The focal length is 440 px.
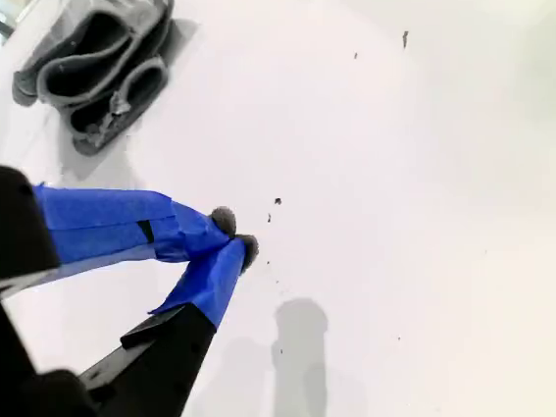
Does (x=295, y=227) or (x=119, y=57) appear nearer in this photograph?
(x=295, y=227)

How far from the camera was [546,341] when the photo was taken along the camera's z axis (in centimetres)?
12.4

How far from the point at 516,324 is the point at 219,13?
0.755ft

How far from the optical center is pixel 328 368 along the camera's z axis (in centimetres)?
15.8

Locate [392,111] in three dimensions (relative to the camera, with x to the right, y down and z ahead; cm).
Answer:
(4.5, -3.8, 17.3)

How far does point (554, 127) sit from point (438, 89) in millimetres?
42

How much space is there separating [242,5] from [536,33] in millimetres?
162

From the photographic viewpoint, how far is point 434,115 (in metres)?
0.162

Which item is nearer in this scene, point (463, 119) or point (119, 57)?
point (463, 119)

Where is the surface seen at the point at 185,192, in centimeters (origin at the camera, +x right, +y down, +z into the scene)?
(-4.9, -0.8, 23.4)

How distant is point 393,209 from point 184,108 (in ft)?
0.490

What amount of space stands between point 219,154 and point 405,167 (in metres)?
0.101

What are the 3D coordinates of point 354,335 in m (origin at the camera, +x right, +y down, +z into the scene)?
(0.027, 0.044, 0.156)

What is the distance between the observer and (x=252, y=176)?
0.682 ft

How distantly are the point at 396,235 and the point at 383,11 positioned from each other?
10.1cm

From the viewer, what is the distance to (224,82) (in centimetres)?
24.2

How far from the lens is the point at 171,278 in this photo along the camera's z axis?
21.4 centimetres

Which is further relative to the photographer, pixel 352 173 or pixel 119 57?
pixel 119 57

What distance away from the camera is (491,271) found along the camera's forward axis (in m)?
0.137

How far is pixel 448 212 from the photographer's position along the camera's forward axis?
15.0 cm

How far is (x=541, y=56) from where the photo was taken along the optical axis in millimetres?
146
